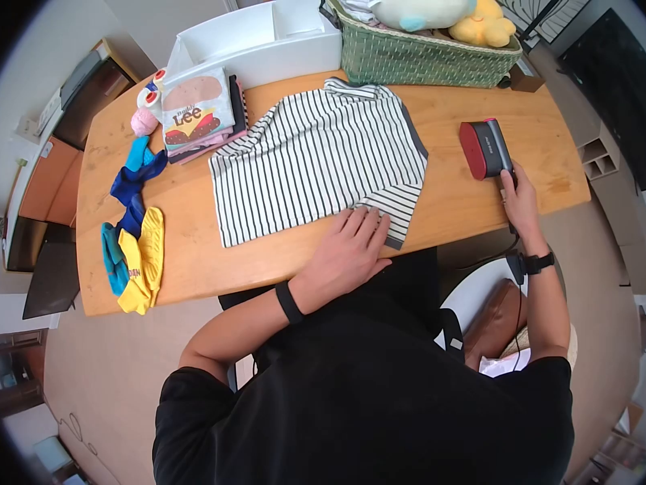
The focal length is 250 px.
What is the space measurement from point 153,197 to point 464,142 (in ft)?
2.182

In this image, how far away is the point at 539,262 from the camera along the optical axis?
31.5cm

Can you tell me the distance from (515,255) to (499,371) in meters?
0.497

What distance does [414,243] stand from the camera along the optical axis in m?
0.429

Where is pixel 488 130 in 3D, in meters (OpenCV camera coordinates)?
(0.315, -0.220, 0.367)

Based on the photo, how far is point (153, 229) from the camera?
1.407 ft

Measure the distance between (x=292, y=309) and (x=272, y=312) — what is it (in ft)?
0.104

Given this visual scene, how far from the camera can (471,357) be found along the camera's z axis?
26.53 inches

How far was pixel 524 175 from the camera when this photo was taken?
34.7cm

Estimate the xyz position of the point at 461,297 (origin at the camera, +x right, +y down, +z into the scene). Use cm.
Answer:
(50.5, 20.1, 79.4)

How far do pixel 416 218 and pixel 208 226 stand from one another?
38.6 centimetres

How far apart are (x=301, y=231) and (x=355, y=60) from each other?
0.341 m

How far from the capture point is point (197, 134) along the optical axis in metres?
0.375

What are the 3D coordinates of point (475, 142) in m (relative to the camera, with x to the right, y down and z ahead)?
(0.280, -0.188, 0.374)

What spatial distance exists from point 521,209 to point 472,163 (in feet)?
0.436

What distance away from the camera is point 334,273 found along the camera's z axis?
363 millimetres

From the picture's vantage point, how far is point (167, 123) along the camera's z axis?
1.177 feet

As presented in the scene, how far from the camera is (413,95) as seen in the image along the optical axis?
1.476 ft
